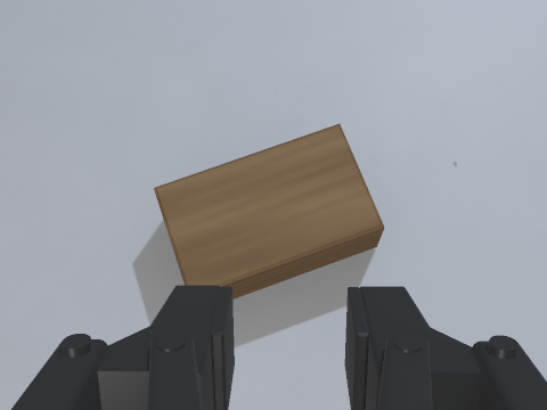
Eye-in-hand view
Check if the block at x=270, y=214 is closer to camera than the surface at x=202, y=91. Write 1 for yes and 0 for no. 1
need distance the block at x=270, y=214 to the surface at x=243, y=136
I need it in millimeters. Around 42 millimeters, point to point.
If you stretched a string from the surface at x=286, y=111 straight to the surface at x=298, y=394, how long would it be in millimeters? 90 millimeters
